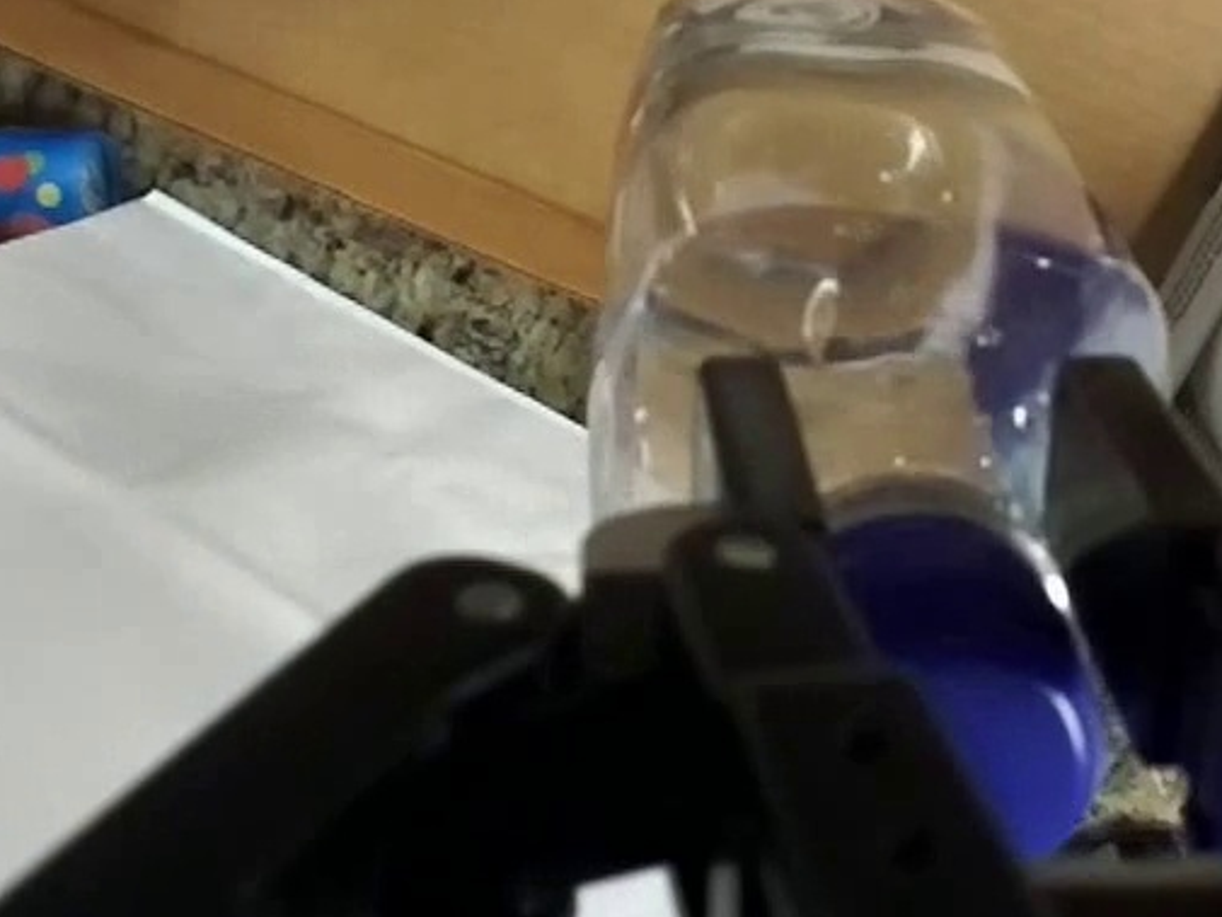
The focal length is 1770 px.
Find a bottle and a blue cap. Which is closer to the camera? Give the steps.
Bottle: pixel (857, 223), depth ≈ 19.8 cm
Blue cap: pixel (944, 586), depth ≈ 14.9 cm
Compare the depths: 14.9 < 19.8
Answer: blue cap
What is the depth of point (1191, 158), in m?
0.510
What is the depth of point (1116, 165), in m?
0.513
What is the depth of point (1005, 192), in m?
0.201
